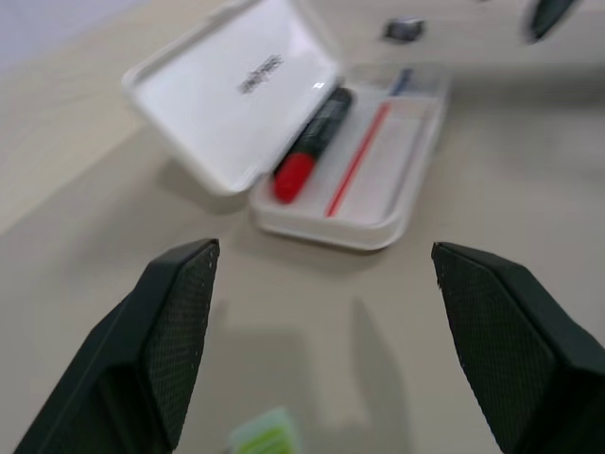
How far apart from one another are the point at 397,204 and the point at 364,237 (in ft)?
0.09

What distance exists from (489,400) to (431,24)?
1.444 feet

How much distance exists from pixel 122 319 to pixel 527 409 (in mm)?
71

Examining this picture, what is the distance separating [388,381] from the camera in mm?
154

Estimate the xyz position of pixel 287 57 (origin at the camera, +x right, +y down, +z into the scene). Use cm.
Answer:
(-1.0, -12.9, 28.0)

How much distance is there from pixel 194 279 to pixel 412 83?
286mm

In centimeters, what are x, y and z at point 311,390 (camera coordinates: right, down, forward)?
(0.5, 6.9, 15.8)

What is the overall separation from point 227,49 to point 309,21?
10.5 cm

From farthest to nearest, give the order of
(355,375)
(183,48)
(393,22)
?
(393,22)
(183,48)
(355,375)

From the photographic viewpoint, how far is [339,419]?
0.486 feet

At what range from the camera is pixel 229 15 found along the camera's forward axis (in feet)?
0.81

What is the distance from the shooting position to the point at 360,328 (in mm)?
176

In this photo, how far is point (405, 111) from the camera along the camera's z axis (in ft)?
0.92

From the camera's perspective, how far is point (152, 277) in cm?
7.2

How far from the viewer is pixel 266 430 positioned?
0.425 feet

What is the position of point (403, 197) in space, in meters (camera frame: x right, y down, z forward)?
(0.056, -0.017, 0.203)

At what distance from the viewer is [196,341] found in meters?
0.08

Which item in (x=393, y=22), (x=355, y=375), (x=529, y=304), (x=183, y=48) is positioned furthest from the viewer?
(x=393, y=22)

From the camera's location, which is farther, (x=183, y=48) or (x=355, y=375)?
(x=183, y=48)

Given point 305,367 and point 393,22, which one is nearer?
point 305,367

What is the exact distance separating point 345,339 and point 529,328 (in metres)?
0.12

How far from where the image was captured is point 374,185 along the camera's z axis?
0.23 meters

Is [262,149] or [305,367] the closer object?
[305,367]
